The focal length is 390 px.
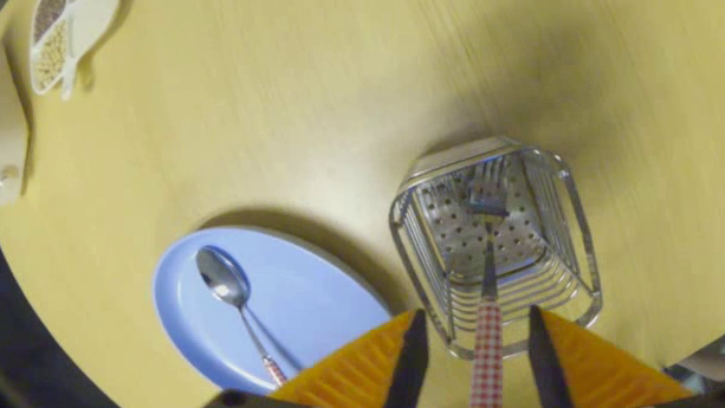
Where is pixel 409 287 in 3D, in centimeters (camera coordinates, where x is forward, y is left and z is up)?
(26.2, -3.0, -6.7)

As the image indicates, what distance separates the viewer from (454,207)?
8.96 inches

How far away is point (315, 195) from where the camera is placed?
0.258m

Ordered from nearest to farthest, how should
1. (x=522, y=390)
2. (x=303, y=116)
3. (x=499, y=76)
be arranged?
(x=499, y=76)
(x=303, y=116)
(x=522, y=390)

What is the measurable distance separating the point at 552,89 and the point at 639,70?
0.069 metres

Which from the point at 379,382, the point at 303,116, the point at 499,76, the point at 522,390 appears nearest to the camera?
the point at 379,382

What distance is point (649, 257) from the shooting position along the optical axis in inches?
8.91

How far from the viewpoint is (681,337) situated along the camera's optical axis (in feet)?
0.781

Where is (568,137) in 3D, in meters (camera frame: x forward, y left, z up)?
(0.219, -0.130, 0.048)

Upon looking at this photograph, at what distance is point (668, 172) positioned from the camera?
209mm

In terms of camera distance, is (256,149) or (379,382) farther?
(256,149)

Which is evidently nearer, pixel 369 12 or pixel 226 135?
pixel 369 12

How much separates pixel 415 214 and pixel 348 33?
0.455 feet

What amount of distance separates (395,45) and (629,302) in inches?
10.85

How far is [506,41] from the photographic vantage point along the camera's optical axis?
21.2 cm

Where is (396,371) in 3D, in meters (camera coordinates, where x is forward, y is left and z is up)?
(0.103, -0.006, -0.055)

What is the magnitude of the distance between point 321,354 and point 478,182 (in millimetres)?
198

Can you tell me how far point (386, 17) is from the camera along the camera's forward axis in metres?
0.222

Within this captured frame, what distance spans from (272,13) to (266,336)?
270 millimetres

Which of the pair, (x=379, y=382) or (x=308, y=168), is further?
(x=308, y=168)

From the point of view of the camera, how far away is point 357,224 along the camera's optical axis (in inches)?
10.16

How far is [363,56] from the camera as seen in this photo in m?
0.231

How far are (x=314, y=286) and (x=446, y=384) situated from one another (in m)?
0.140
